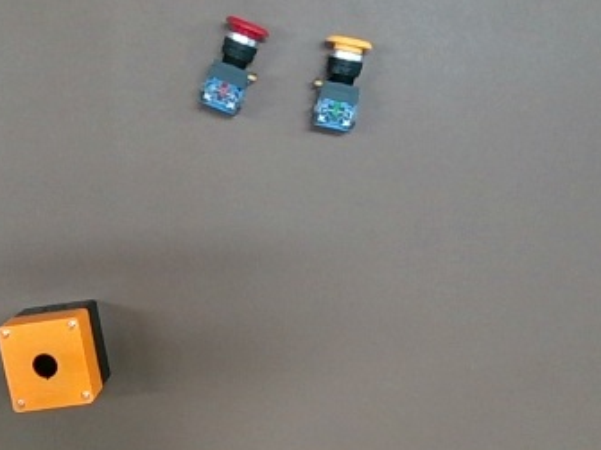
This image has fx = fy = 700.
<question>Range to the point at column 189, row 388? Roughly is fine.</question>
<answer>25 inches</answer>
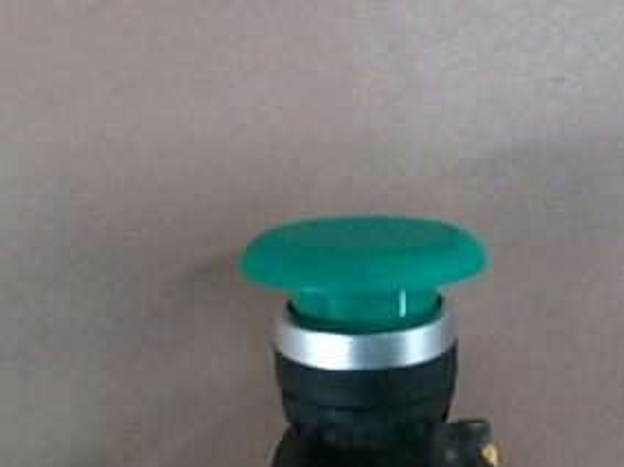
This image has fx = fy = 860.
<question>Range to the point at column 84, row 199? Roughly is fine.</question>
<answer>8 inches</answer>
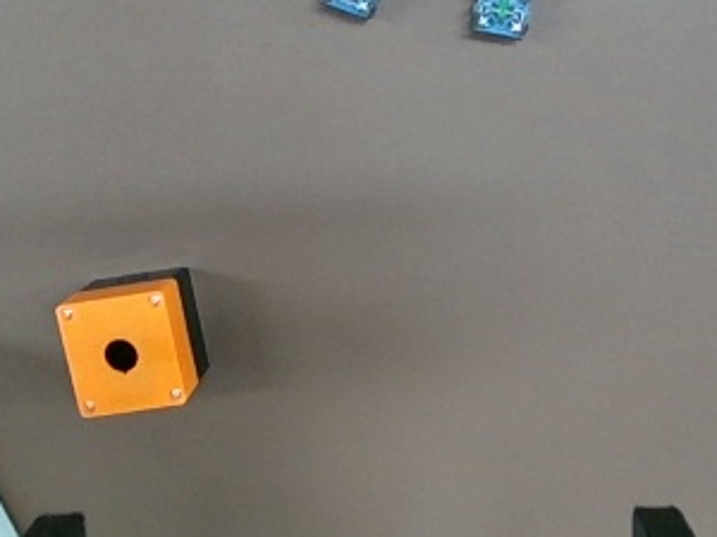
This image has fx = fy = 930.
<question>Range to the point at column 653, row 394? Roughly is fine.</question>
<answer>26 inches</answer>
